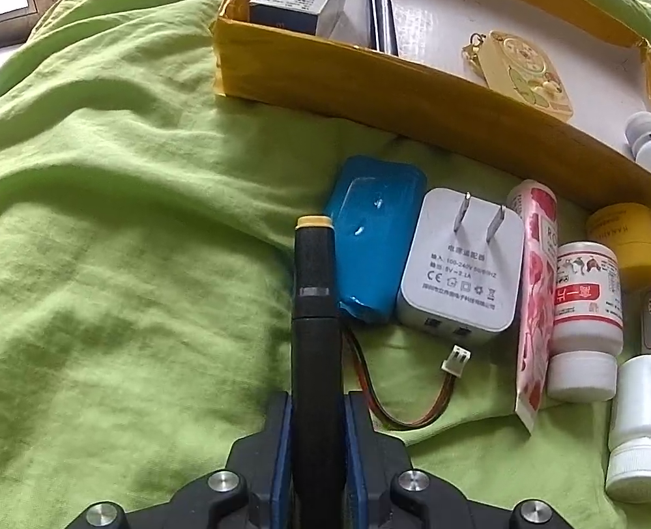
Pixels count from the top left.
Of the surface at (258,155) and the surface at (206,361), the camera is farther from the surface at (258,155).
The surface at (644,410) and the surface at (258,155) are 0.185 m apart.
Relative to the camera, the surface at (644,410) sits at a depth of 0.112 m.
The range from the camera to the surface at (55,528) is 0.079 m.
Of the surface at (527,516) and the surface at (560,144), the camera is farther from the surface at (560,144).
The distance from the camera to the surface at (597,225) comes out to 0.160 m.
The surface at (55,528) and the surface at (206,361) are 0.073 m apart.
